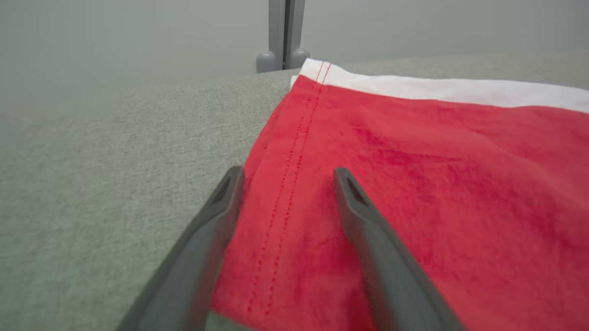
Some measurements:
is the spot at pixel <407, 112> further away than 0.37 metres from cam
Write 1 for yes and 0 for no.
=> 0
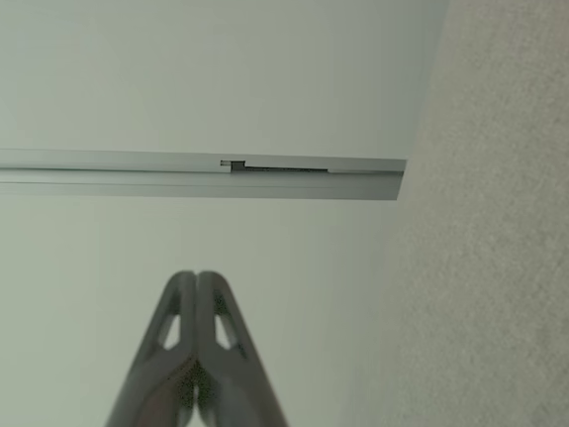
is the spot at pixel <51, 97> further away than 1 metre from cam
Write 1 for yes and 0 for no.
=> 0
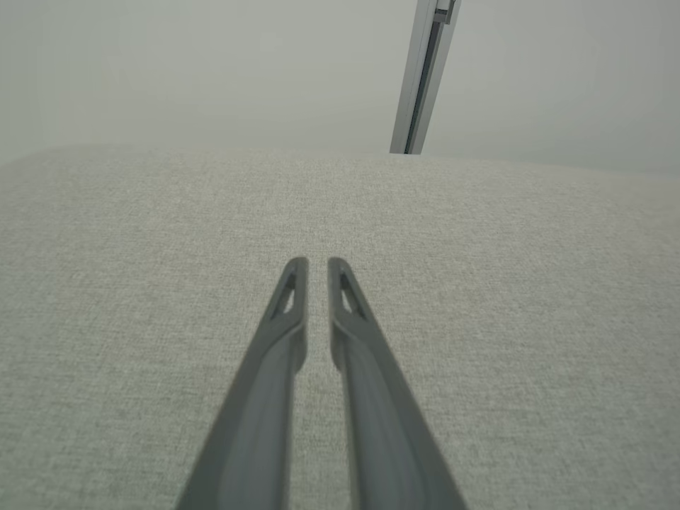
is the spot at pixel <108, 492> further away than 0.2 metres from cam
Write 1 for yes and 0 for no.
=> 0
